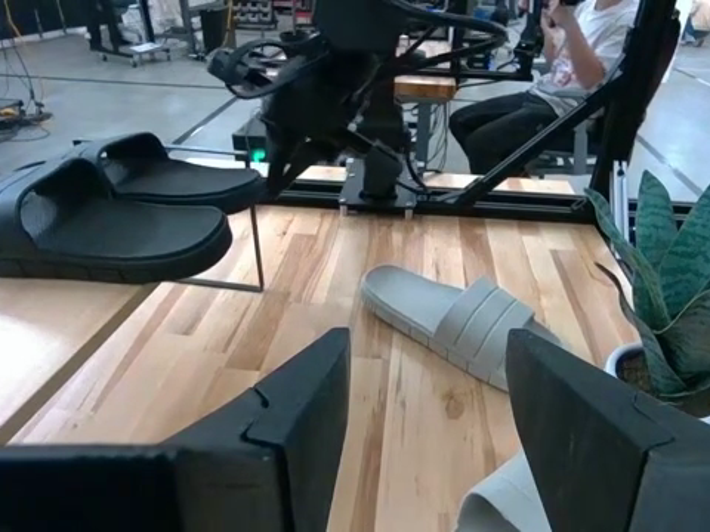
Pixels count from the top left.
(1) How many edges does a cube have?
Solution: A cube has 12 edges.
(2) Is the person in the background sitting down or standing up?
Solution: The person in the background is sitting down.
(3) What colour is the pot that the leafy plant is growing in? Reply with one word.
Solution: White
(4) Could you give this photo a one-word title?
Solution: Footwear
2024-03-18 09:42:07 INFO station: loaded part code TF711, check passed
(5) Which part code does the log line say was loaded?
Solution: The log line says part code TF711 was loaded.
(6) How far off is the black slides at <80, 222> from the spot at <150, 275>?
Solution: The vector from the spot at <150, 275> to the black slides at <80, 222> has a length of 9.2 centimetres.
